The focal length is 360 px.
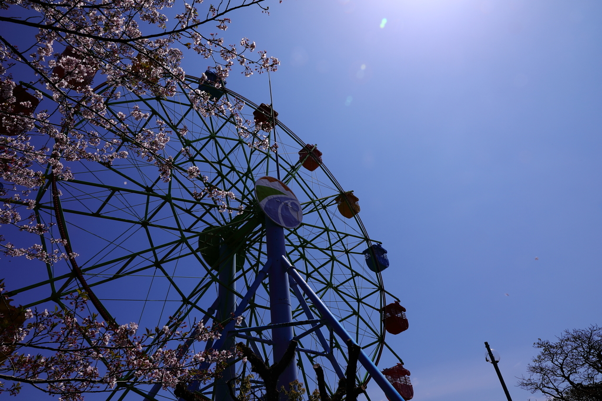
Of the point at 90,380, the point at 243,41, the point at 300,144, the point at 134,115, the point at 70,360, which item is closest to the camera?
the point at 90,380

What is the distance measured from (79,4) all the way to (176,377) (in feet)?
18.1

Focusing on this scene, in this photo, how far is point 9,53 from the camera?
4645 millimetres

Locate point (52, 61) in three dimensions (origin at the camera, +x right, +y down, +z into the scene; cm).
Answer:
(-427, -239, 626)

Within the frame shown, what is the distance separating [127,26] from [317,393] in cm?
821

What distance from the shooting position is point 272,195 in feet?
40.7

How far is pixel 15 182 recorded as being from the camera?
6.99m

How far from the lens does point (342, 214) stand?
18891 millimetres

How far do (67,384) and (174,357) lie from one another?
1626mm

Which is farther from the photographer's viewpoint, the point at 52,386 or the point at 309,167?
the point at 309,167

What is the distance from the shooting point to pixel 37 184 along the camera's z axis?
305 inches

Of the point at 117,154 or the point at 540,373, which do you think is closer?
the point at 117,154

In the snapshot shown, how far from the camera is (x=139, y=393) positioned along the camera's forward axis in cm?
904

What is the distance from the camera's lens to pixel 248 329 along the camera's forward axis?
9.61m

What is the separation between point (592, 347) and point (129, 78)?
77.0ft

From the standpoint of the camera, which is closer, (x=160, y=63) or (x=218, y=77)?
(x=160, y=63)

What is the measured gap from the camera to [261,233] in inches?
561

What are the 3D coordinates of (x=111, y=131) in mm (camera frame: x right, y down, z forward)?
(-2509, -918, 4824)

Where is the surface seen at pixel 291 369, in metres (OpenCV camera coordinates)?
(-0.24, 4.24, 9.16)

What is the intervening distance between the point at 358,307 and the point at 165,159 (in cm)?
1317

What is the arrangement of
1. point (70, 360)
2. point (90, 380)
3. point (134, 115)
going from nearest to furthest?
1. point (90, 380)
2. point (70, 360)
3. point (134, 115)

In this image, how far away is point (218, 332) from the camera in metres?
9.30

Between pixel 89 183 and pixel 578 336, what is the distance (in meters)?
23.5
